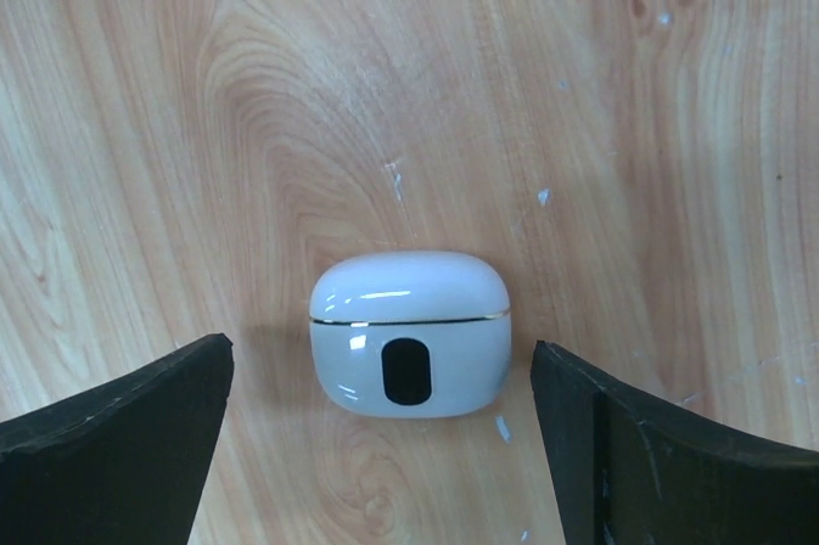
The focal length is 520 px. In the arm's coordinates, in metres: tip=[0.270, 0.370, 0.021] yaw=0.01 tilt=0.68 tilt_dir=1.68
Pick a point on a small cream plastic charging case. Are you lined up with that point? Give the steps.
Small cream plastic charging case: pixel (410, 331)
Going straight down, the gripper lands at: (379, 352)
Gap right in the picture ≈ 0.010 m
Gap up in the picture ≈ 0.011 m
Picture right, in the arm's axes = (cos(yaw), sin(yaw)) = (cos(0.01), sin(0.01)) = (1.000, 0.010)
Picture up, in the arm's axes = (-sin(yaw), cos(yaw)) = (-0.010, 1.000)
Move = gap right × picture right + gap up × picture up = 0.010 × (1.000, 0.010) + 0.011 × (-0.010, 1.000) = (0.010, 0.011) m
Target = tip + move = (0.270, 0.370) + (0.010, 0.011) = (0.280, 0.381) m
Length of the move = √(0.010² + 0.011²) = 0.015 m
Lined up (within 0.02 m)? 0.015 < 0.02, so yes
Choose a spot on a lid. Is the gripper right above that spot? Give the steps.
Lid: pixel (396, 286)
Going straight down, the gripper lands at: (379, 352)
Gap right in the picture ≈ 0.006 m
Gap up in the picture ≈ 0.022 m
Picture right, in the arm's axes = (cos(yaw), sin(yaw)) = (cos(0.01), sin(0.01)) = (1.000, 0.010)
Picture up, in the arm's axes = (-sin(yaw), cos(yaw)) = (-0.010, 1.000)
Move = gap right × picture right + gap up × picture up = 0.006 × (1.000, 0.010) + 0.022 × (-0.010, 1.000) = (0.006, 0.022) m
Target = tip + move = (0.270, 0.370) + (0.006, 0.022) = (0.276, 0.392) m
Length of the move = √(0.006² + 0.022²) = 0.023 m
Lined up (within 0.02 m)? 0.023 ≥ 0.02, so no
